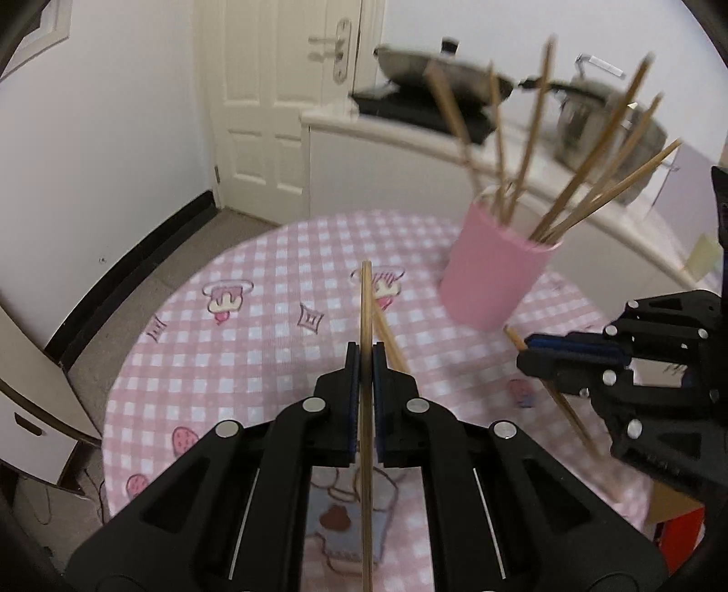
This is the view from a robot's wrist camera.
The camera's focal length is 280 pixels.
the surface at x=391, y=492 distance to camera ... 15.0 cm
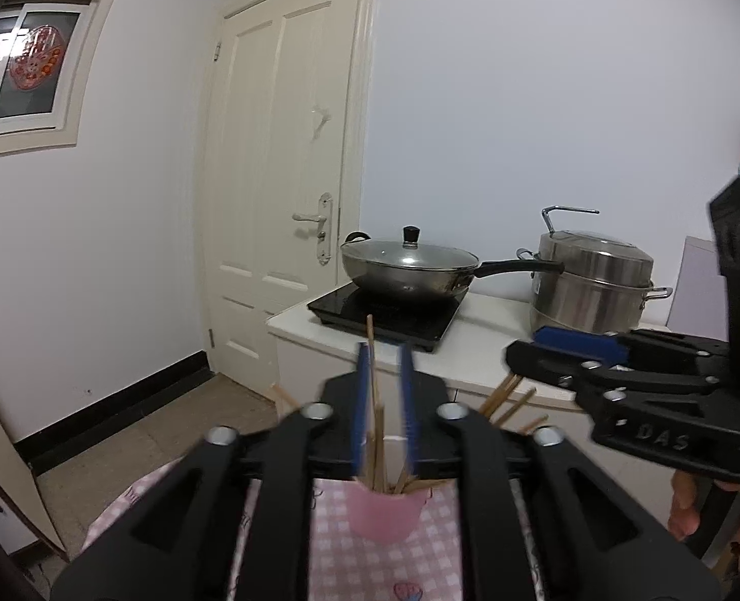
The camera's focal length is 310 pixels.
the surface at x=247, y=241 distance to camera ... 127.5 cm
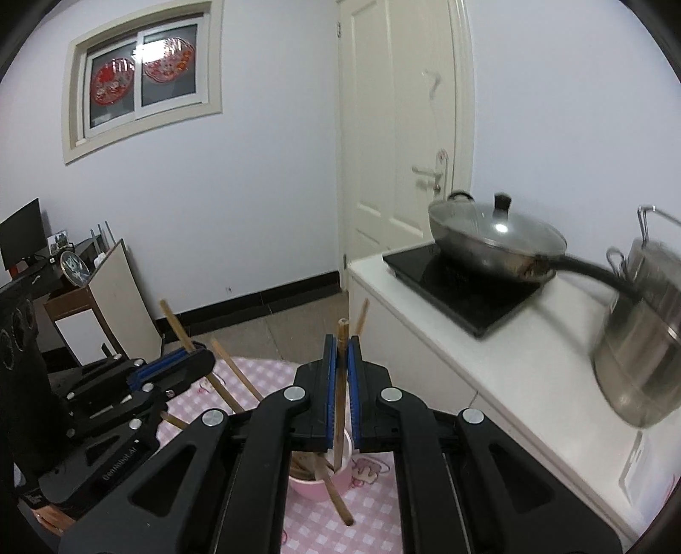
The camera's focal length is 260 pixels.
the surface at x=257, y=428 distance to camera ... 6.3 cm
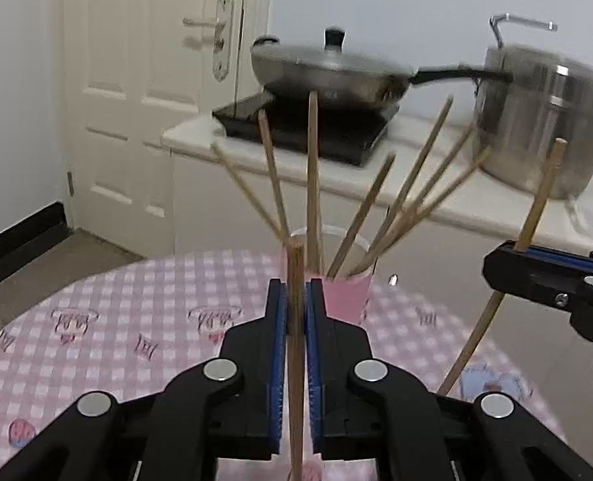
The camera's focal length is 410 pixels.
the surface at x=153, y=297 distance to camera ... 42.8 cm
